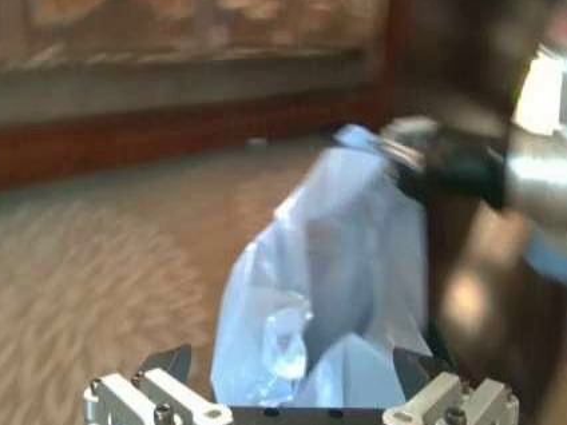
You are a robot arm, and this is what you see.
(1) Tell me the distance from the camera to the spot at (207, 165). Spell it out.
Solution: One hundred fifteen centimetres
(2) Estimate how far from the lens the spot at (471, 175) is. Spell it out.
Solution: Forty-four centimetres
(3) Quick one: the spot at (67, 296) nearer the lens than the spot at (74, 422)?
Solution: Nope
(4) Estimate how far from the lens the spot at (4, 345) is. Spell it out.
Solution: Sixty-one centimetres
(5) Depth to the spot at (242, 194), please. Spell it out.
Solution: One hundred nine centimetres
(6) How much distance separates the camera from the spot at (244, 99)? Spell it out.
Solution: One hundred eight centimetres
